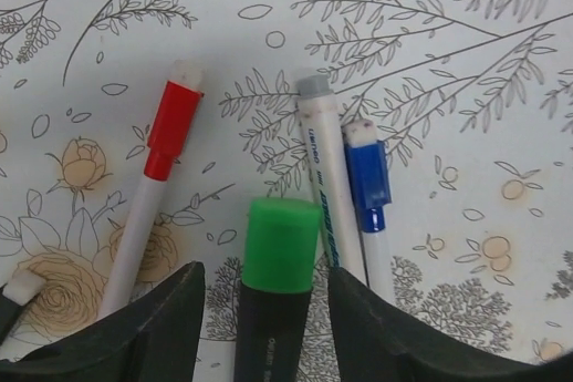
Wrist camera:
The width of the green cap near [281, 245] is 2.6cm.
The picture puts the black marker near [269, 363] at a depth of 17.1cm.
From where the picture was taken, the grey-ended white pen near [320, 164] is about 15.3cm away.
From the lens, the red-capped white pen near [169, 131] is about 14.5cm away.
The blue-capped pen near [367, 175] lies at roughly 15.1cm from the camera.
